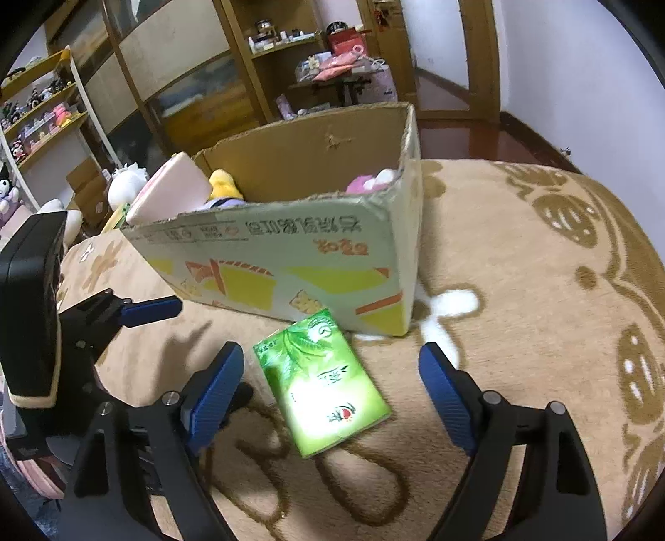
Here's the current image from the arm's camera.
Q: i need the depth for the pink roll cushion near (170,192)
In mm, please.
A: 170
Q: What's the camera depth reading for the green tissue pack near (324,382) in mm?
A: 127
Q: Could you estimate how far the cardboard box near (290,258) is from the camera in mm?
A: 129
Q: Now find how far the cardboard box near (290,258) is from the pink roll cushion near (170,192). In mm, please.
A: 131
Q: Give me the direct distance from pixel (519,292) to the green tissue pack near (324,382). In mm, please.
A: 152
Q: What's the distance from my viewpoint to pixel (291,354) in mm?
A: 139
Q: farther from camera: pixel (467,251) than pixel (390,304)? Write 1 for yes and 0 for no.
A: 1
